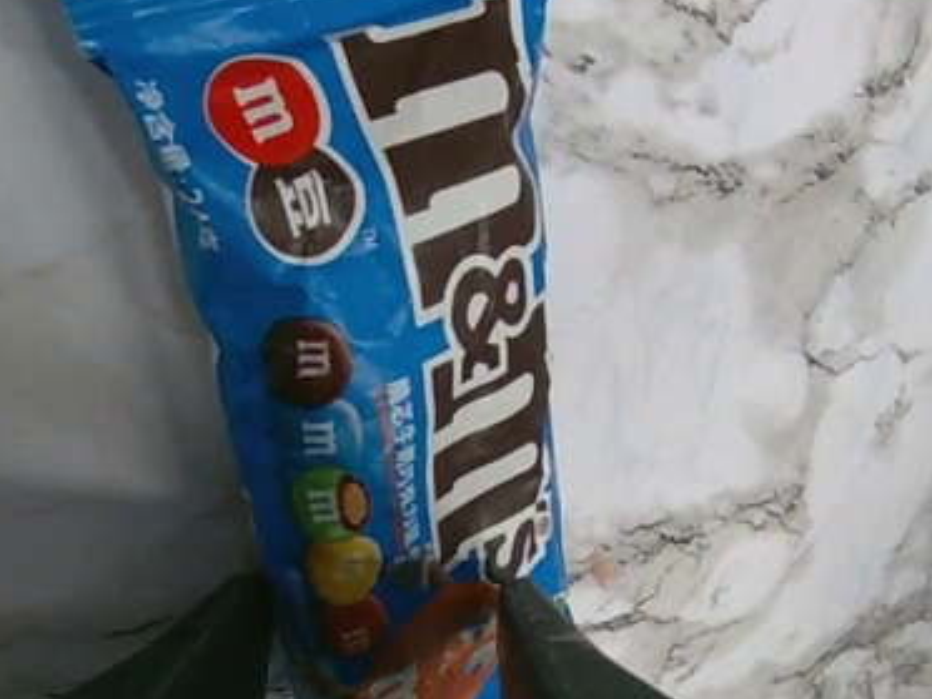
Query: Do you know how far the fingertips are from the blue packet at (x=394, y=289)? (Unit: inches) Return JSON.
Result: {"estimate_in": 2.1}
